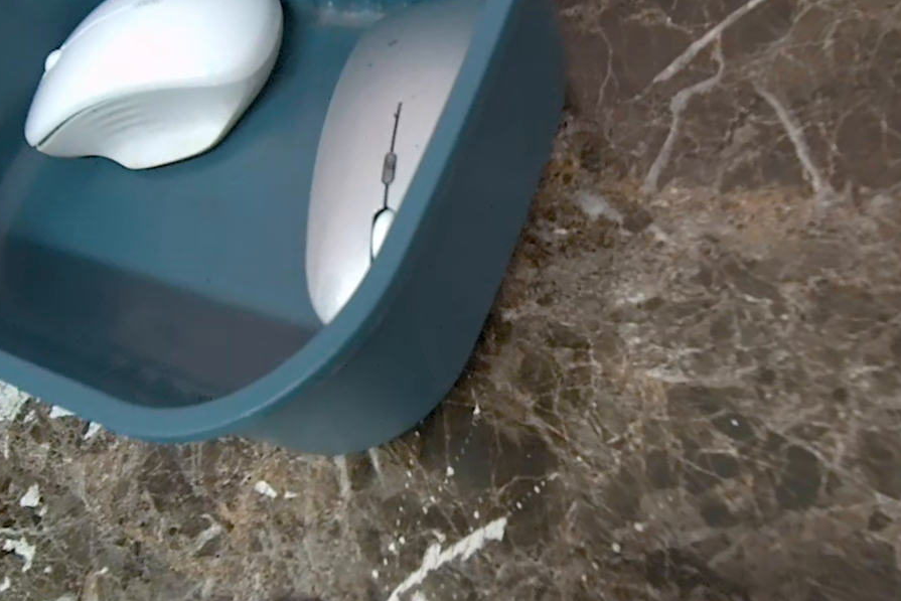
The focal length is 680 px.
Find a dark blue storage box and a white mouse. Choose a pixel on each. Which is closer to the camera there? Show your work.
Dark blue storage box: pixel (117, 287), depth ≈ 24.2 cm
White mouse: pixel (406, 60), depth ≈ 19.5 cm
Depths: 19.5 < 24.2
Answer: white mouse
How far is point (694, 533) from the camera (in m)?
0.156
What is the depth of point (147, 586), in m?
0.200
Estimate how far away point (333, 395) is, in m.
0.141
